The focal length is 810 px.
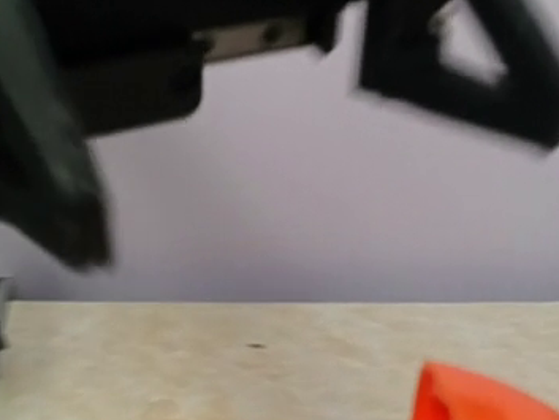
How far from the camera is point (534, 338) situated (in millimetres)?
773

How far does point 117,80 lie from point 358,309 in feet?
2.117

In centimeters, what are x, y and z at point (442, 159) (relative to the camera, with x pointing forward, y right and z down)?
(83.8, 17.1, -5.3)

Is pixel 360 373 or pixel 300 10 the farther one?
pixel 360 373

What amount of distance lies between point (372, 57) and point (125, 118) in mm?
67

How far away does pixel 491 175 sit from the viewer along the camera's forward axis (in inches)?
33.76

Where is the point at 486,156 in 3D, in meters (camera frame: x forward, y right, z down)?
(0.848, 0.222, -0.058)

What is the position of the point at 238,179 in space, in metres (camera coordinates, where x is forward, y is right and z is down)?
(0.800, -0.041, -0.030)

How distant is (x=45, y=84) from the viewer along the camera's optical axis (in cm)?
11.4

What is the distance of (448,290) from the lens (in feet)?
2.933

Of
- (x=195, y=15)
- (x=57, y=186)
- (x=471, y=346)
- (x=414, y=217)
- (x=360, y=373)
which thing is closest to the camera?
(x=57, y=186)

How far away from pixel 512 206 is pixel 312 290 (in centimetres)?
24.1

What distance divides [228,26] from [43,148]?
10.2 centimetres

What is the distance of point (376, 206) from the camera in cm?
84.1

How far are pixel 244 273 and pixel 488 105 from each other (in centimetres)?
67.4

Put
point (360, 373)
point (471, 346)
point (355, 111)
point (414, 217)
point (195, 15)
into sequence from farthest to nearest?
point (414, 217), point (355, 111), point (471, 346), point (360, 373), point (195, 15)

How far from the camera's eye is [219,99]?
76.9 cm

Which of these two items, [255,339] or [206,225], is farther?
[206,225]

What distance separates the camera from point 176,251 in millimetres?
812

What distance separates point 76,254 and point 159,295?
724 millimetres

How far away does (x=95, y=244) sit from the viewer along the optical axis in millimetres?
110

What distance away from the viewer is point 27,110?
112mm

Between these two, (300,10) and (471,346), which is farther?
(471,346)
